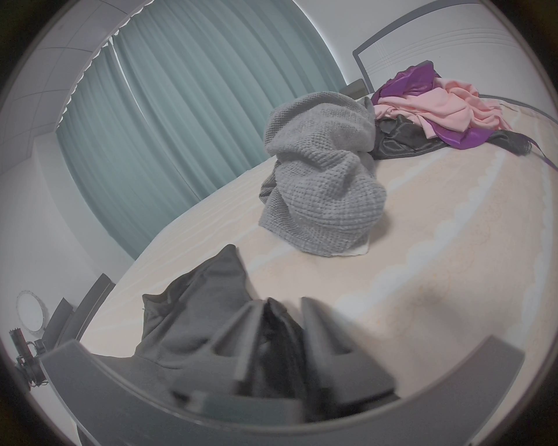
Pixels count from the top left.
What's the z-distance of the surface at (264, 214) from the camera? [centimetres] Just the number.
15.2
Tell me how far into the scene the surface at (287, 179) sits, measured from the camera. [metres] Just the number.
0.112
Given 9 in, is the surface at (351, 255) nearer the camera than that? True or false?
True.
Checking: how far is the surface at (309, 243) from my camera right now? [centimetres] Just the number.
10.9
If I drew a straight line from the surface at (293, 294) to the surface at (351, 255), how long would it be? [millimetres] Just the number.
48
